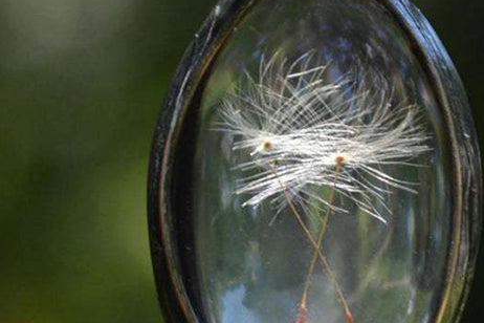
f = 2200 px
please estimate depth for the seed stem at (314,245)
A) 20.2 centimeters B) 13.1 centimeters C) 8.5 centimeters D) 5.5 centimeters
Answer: B
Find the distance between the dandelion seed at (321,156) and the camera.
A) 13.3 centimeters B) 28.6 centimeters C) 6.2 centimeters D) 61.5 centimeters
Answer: A
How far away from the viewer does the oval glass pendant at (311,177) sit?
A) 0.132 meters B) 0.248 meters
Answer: A
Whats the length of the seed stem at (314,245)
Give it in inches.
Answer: 0.4 inches
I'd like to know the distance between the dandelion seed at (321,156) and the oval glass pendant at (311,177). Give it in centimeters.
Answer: 0.2 centimeters
